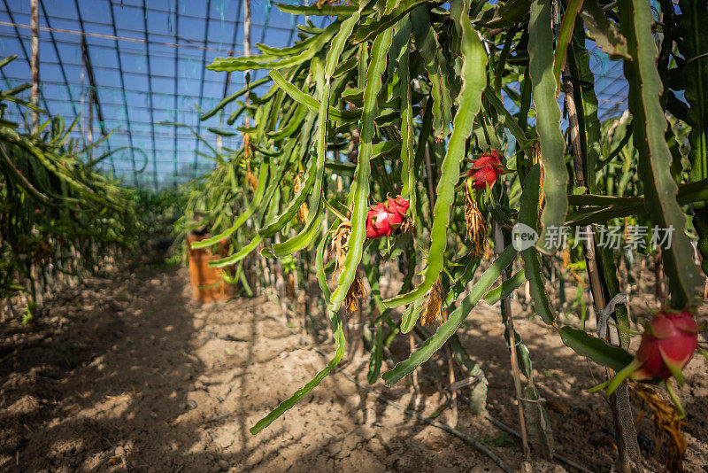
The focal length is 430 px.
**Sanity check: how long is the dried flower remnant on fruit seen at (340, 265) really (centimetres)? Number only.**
16.4

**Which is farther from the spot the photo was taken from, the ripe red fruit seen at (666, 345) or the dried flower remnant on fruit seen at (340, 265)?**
dried flower remnant on fruit

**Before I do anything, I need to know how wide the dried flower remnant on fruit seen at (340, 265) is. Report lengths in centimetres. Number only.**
4.5

